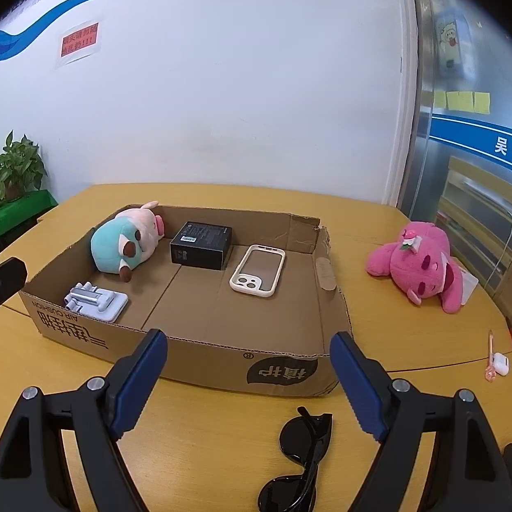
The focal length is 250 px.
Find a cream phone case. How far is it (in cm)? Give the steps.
Pixel: (257, 270)
Opposite edges: (238, 264), (280, 276)
Size in pixels = √((280 - 238)² + (276 - 264)²) = 44 px
True size ≈ 8.1 cm
Distance from the camera = focal length × true size / size in pixels = 250 × 8.1 / 44 = 46.0 cm
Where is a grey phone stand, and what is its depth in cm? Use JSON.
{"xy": [97, 301], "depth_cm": 33.1}
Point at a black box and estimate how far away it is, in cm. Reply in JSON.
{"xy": [203, 244], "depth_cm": 45.8}
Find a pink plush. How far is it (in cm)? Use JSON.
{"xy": [420, 260], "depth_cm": 38.4}
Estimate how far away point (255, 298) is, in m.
0.408
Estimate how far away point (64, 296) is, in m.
0.347
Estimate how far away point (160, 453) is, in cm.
19.4
